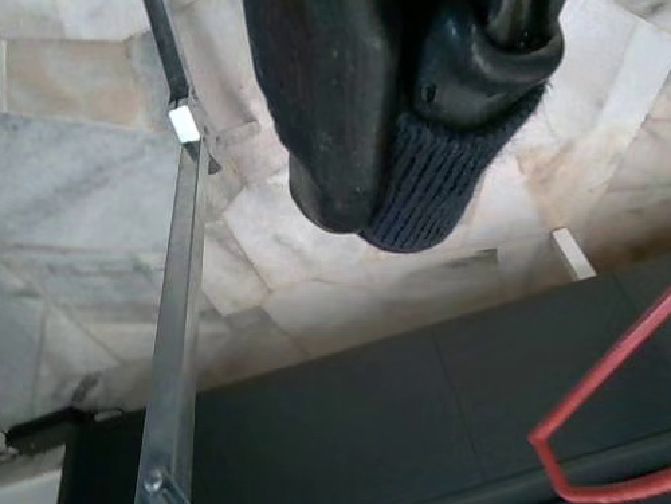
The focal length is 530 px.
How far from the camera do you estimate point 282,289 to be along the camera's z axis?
992mm

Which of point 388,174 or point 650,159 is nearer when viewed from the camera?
point 388,174

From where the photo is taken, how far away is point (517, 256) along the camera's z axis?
1.04 metres

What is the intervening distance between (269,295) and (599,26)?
2.261 ft

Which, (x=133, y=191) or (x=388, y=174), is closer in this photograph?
(x=388, y=174)

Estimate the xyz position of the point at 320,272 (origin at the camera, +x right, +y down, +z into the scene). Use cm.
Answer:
(-2.7, 3.7, 97.7)

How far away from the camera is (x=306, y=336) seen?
3.602 ft

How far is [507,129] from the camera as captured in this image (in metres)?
0.07

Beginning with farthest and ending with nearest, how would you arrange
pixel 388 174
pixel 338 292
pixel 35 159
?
pixel 338 292 → pixel 35 159 → pixel 388 174

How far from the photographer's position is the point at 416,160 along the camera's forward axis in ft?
0.23

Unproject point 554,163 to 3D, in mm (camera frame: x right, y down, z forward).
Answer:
(380, -153, 906)

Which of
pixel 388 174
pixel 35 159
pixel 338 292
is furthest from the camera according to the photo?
pixel 338 292

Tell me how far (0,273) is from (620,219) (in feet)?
3.64

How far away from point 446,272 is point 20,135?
73.0cm

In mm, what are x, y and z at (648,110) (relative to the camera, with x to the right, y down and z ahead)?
(525, -237, 866)

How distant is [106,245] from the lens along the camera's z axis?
85.6 cm

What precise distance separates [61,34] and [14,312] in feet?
1.63

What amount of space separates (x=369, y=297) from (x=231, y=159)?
40.7cm

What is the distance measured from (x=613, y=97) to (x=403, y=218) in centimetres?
91.3

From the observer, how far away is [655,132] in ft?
2.94

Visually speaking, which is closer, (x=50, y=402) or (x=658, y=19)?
(x=658, y=19)

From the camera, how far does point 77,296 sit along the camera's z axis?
91.6 cm

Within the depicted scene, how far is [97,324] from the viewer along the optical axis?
0.97 meters
